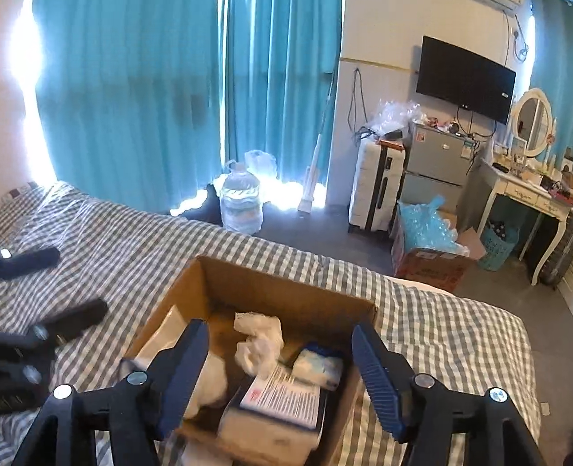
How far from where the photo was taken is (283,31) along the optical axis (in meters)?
1.64

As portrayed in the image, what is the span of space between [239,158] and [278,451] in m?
2.28

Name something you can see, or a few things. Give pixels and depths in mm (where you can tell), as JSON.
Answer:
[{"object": "white packet", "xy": [320, 364], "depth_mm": 269}, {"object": "water jug", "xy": [241, 204]}, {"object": "white cloth", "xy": [207, 462], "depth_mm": 202}, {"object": "printed carton", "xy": [278, 404], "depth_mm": 199}, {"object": "small fridge", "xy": [438, 164], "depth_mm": 1431}, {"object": "open cardboard box", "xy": [278, 279], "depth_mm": 290}]

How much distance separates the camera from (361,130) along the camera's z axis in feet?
5.89

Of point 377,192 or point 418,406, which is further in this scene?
point 377,192

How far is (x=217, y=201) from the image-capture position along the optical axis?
74.04 inches

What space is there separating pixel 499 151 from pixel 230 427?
2021mm

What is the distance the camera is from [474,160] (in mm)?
1552

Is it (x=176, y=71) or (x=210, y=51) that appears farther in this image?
(x=210, y=51)

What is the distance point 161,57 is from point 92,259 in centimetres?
140.0

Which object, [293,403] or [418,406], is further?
[293,403]

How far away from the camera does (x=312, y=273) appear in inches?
18.23

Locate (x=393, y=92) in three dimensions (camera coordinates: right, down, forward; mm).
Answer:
(732, -971, 1604)

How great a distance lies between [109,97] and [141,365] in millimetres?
1381

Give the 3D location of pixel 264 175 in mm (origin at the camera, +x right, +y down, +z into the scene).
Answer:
(-163, -430, 2029)

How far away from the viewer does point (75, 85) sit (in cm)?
81.9

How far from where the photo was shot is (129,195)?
1.37 meters

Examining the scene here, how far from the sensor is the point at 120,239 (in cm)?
50.6
